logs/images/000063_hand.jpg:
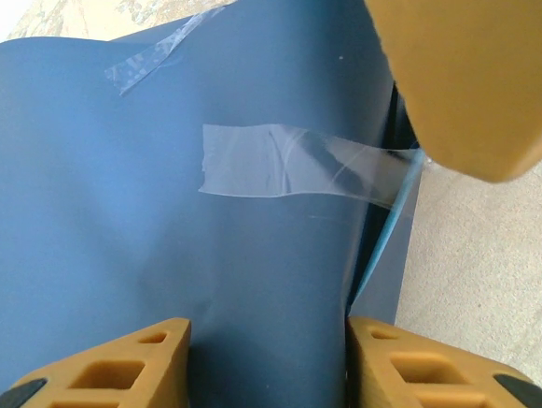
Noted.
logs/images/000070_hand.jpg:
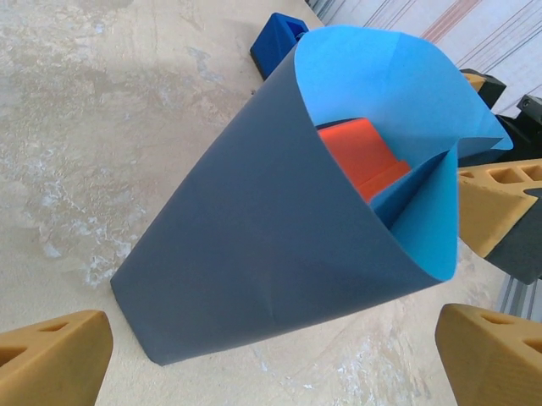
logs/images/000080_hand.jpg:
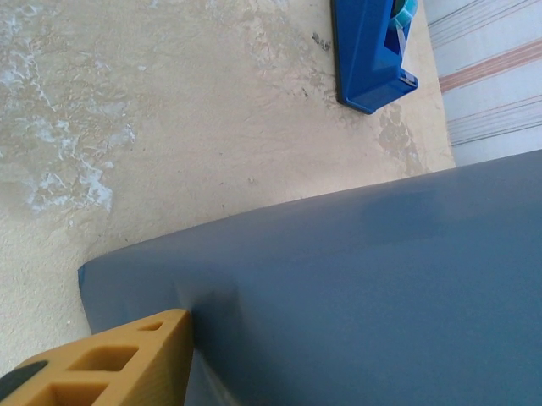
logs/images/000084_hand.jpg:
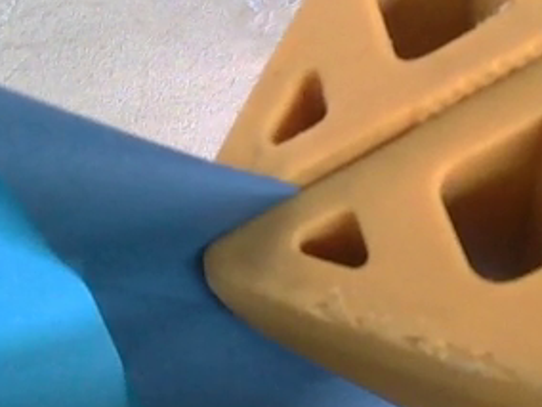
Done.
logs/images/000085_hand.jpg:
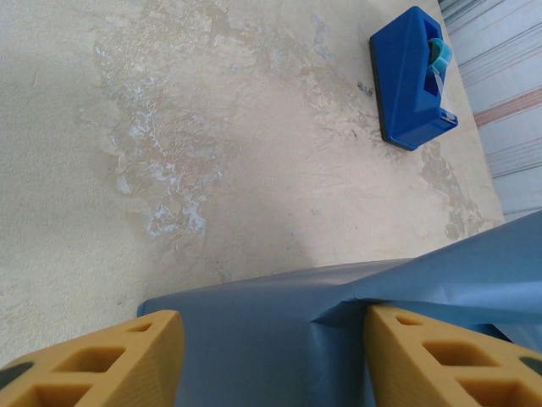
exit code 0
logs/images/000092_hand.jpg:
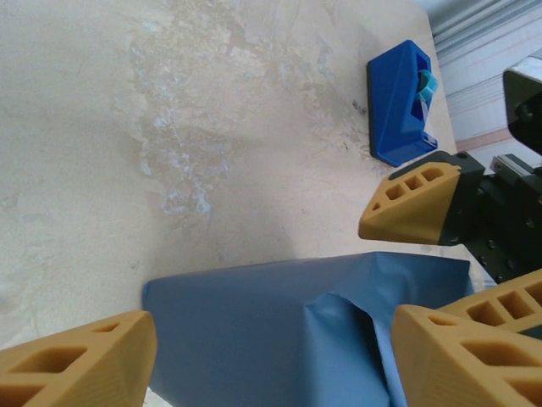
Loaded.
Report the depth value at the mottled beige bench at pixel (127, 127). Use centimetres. 23.9
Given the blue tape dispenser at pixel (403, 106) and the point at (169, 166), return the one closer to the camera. point at (169, 166)
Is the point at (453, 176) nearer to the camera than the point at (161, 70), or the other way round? point at (453, 176)
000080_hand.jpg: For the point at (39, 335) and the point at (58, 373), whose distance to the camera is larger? point at (39, 335)
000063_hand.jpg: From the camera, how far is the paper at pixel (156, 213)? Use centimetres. 10.6
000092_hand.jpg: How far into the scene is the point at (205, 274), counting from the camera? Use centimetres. 19.4
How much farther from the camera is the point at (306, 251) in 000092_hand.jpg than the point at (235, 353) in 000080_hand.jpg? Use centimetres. 25.0
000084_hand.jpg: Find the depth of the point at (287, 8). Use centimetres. 30.3
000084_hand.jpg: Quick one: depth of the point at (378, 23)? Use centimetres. 6.3
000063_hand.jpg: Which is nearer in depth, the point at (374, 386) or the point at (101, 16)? point at (374, 386)
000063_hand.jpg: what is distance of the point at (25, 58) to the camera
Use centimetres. 15.2
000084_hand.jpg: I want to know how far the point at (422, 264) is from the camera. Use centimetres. 5.3
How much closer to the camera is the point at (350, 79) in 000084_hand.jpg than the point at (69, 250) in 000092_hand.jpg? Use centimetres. 14.0
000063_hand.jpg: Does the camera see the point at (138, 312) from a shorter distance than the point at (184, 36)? Yes.
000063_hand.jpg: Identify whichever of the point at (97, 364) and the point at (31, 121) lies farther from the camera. point at (31, 121)
